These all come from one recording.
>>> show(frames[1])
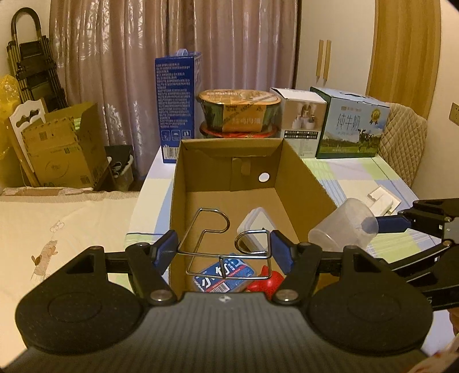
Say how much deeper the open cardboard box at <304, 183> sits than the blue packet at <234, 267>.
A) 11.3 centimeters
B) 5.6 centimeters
B)
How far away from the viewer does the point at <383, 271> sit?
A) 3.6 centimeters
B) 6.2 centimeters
B)
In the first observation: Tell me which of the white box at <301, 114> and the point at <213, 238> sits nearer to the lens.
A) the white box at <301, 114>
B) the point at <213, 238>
B)
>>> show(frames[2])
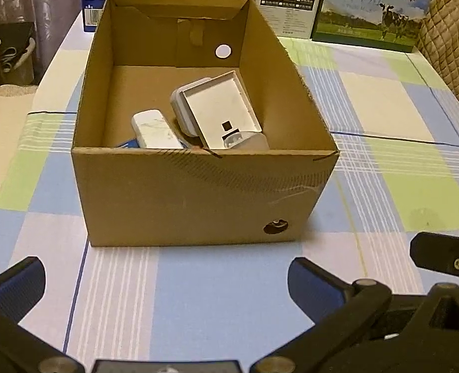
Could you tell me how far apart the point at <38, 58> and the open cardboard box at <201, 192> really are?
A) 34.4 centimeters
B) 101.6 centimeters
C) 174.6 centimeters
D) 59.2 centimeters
C)
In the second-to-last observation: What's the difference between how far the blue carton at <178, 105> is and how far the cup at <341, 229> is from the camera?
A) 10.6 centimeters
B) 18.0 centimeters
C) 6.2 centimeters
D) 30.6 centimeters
D)
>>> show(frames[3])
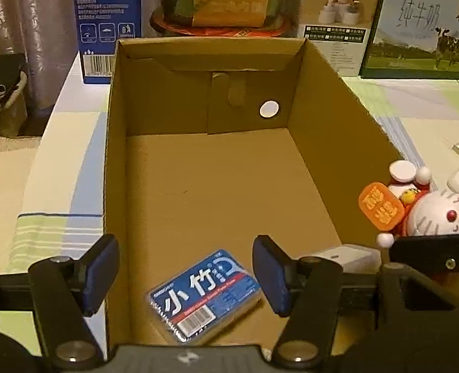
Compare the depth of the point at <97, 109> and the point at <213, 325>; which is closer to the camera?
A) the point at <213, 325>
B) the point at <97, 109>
A)
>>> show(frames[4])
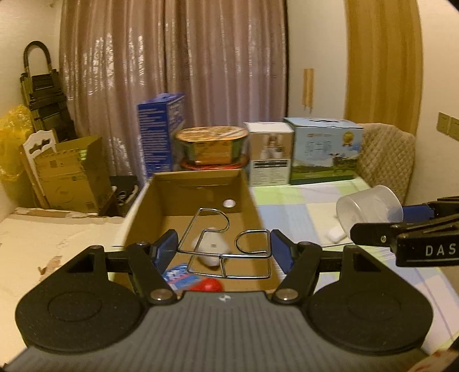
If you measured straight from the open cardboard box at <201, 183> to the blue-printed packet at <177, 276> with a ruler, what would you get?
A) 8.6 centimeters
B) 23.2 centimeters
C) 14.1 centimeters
B)
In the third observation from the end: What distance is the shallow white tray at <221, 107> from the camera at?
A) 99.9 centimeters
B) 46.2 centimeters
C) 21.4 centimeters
B)
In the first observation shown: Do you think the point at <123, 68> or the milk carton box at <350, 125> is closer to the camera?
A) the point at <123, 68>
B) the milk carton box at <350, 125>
B)
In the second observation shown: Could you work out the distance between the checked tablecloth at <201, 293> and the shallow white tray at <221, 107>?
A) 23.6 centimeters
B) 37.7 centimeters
A)
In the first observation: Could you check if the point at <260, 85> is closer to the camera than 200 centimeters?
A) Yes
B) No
A)
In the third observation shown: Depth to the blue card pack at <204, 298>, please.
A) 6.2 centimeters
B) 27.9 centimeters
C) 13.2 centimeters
B)
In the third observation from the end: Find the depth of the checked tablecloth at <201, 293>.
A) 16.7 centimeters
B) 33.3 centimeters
B)
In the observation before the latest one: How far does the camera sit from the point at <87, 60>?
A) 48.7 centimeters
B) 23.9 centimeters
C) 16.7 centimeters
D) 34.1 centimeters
A)
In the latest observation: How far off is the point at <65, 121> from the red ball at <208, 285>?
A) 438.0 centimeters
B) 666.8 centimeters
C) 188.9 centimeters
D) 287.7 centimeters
C)
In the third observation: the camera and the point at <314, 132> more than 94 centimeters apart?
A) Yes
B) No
B)
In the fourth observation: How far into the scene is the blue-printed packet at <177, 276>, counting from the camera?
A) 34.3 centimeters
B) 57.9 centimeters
A)
